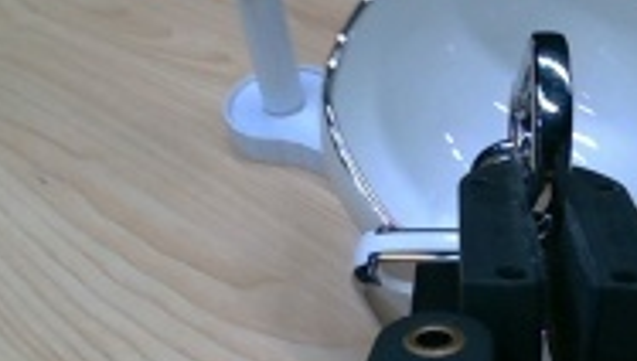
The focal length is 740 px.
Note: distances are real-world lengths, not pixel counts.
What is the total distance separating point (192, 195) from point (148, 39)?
14.1cm

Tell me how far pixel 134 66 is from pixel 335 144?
23.7 centimetres

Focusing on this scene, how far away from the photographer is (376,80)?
281mm

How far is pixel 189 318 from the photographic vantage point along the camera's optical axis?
31.0 cm

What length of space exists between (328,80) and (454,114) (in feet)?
0.23

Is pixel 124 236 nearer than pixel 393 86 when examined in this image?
No

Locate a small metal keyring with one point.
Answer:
(546,107)

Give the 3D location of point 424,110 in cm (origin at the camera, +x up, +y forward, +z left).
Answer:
(2.8, 30.0, -4.3)

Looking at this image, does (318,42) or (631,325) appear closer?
(631,325)

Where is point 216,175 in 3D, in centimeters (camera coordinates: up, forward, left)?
(0.2, 36.7, 4.6)

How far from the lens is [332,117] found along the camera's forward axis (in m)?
0.24

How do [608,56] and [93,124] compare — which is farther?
[93,124]

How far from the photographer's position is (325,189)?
0.35m

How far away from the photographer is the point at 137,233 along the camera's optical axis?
35.0 cm

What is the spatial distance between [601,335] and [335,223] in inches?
10.21

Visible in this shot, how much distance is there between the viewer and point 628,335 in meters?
0.07

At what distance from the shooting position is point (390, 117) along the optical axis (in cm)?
29.6

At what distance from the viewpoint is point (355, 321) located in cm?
29.2
